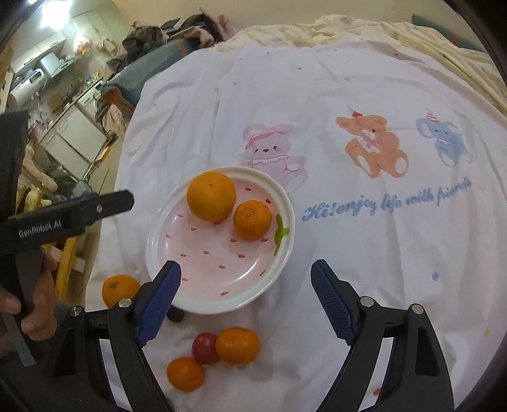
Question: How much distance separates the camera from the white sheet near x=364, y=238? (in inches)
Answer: roughly 7.1 in

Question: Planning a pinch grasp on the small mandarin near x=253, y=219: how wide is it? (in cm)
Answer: roughly 4.4 cm

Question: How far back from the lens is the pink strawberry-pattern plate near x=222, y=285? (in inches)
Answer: roughly 8.4 in

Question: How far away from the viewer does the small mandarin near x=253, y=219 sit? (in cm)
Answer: roughly 21.6 cm

